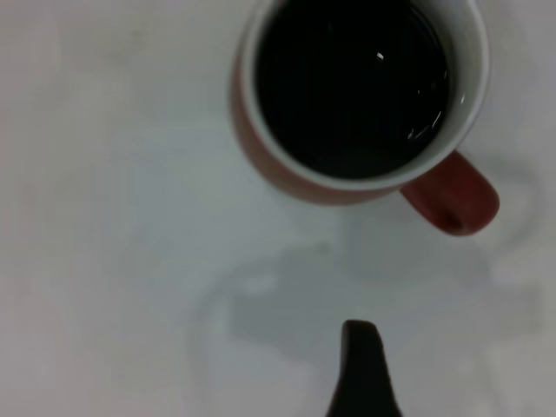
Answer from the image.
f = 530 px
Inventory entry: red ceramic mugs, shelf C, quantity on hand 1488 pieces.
the depth at the cup at (260, 152)?
=> 0.274 m.
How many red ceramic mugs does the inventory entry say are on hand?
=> The entry lists 1488 pieces on hand.
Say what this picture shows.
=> A red mug with a white rim, holding dark liquid, sits on a pale surface, with a black gripper tip at the bottom edge.
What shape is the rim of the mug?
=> Round, like a circle
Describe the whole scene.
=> A red mug with a pale rim and a dark drink inside stands on a whitish surface, seen from above. Faint shadows fall across the surface, and a black part, likely the gripper's tip, pokes in from the bottom. The image is somewhat blurry.
